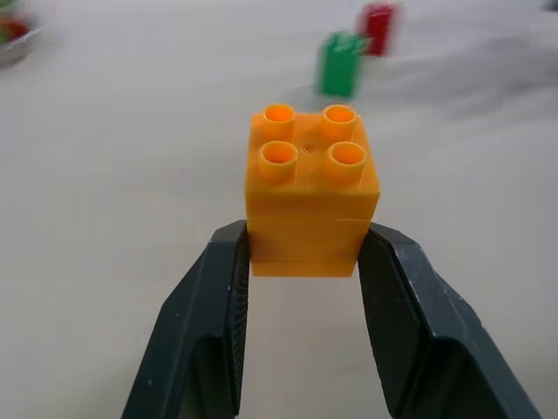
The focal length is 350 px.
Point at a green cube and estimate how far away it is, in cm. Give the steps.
Location: (340, 60)
Edges: (331, 94), (347, 34)
Apparent size = √((347 - 331)² + (94 - 34)²) = 62 px
True size ≈ 4.6 cm
Distance from the camera = focal length · true size / apparent size = 350 · 4.6 / 62 = 26.0 cm
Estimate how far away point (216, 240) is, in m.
0.084
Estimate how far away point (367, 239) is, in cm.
9.2
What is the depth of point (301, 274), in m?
0.102
